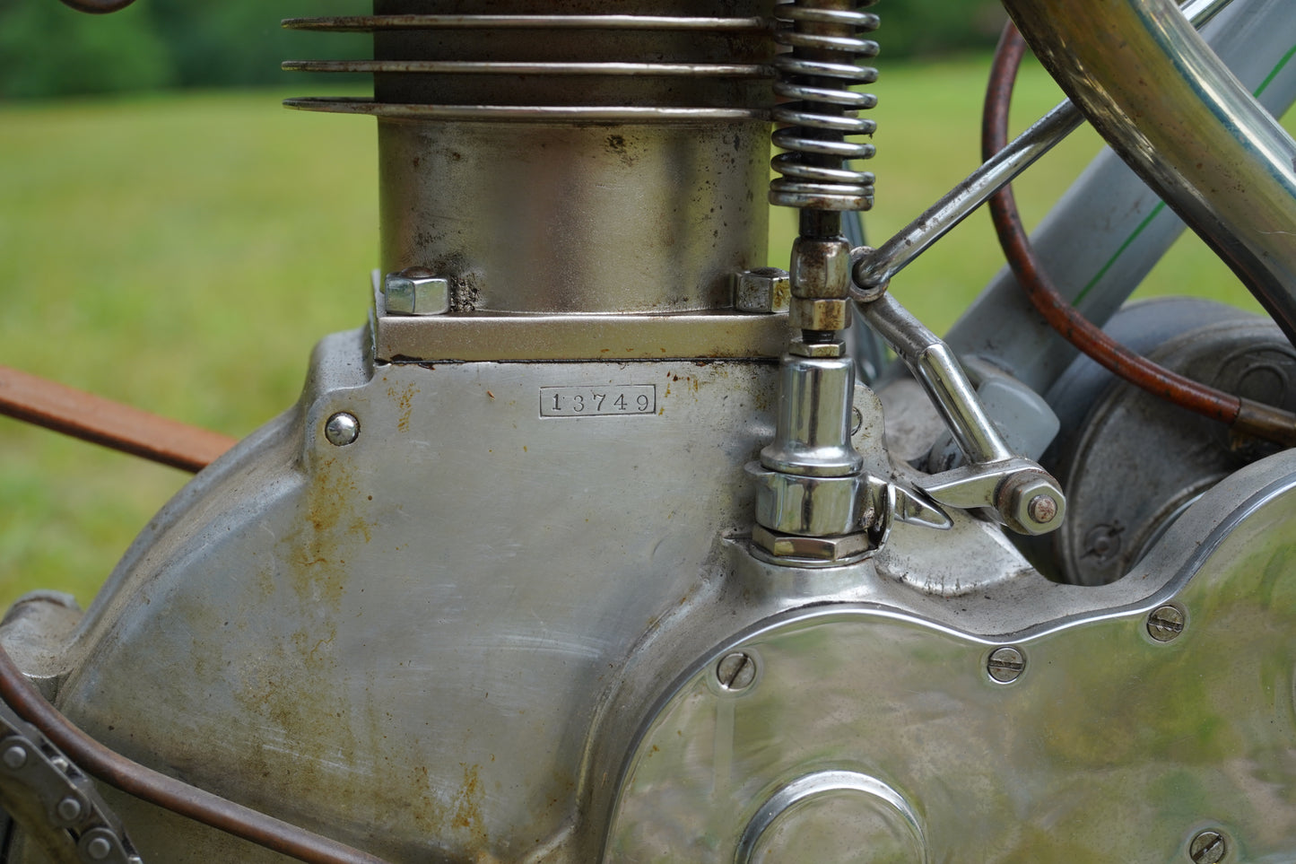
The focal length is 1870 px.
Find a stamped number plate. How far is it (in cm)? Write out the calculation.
Location: (599, 400)
Edge pixels: (541, 402), (656, 398)
Size in pixels = √((656 - 541)² + (402 - 398)²) = 115 px
True size ≈ 2.9 cm
Depth = focal length · true size / size in pixels = 1870 · 2.9 / 115 = 47.2 cm
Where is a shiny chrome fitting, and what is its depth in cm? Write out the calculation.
Location: (814, 419)
Edge pixels: (817, 357), (827, 532)
Size in pixels = √((827 - 817)² + (532 - 357)²) = 175 px
True size ≈ 4.3 cm
Depth = focal length · true size / size in pixels = 1870 · 4.3 / 175 = 45.9 cm
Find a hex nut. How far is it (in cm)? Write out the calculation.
Location: (812, 545)
Edge pixels: (752, 541), (868, 549)
Size in pixels = √((868 - 752)² + (549 - 541)²) = 116 px
True size ≈ 2.9 cm
Depth = focal length · true size / size in pixels = 1870 · 2.9 / 116 = 46.8 cm
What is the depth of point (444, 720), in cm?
48.2
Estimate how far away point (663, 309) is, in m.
0.482
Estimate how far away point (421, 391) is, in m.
0.466
